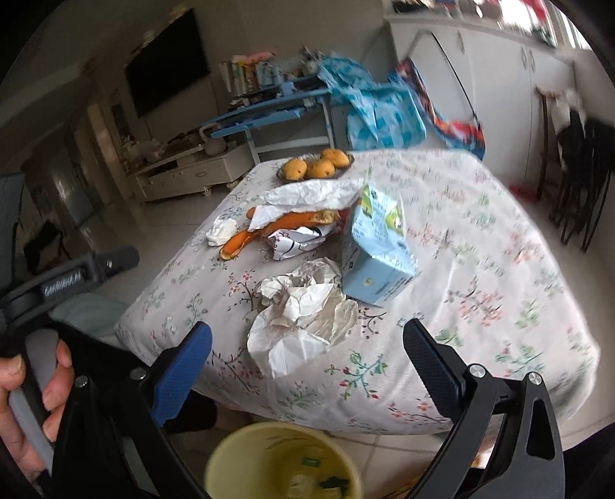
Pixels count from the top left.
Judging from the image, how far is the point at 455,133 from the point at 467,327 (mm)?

~1221 mm

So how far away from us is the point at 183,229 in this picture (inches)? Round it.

~57 in

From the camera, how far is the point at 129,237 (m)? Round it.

~1.70 m

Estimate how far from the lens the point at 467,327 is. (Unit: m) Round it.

~0.15 m

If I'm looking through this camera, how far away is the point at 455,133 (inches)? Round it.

~36 in

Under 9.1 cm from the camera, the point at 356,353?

nope

